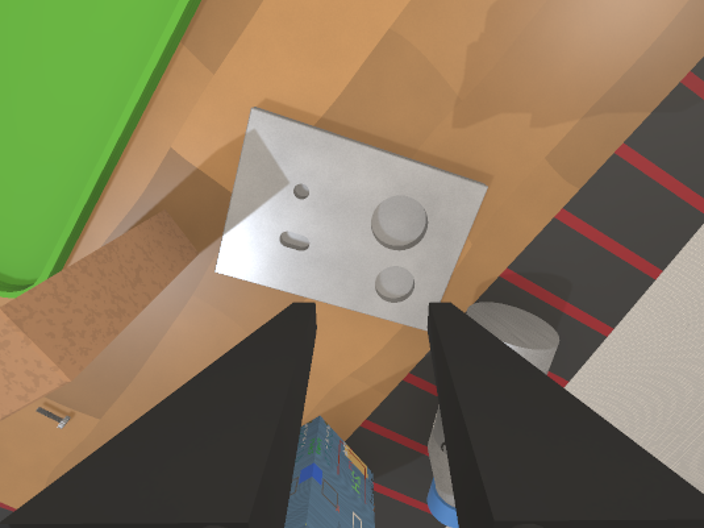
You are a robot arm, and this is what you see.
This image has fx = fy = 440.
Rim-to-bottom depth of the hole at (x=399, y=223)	0.3 inches
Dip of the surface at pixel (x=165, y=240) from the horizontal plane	90°
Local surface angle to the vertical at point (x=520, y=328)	0°
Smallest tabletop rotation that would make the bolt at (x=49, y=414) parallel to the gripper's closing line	38°
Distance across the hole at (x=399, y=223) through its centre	1.1 inches
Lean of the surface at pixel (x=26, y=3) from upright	90°
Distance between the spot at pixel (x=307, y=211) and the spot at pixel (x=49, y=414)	7.8 inches
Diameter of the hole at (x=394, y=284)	0.8 inches
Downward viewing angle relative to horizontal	69°
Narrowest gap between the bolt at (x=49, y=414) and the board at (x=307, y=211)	5.4 inches
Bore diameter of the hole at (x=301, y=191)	0.3 inches
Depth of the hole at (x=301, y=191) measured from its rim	0.3 inches
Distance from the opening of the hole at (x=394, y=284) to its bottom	0.2 inches
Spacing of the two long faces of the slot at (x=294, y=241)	0.3 inches
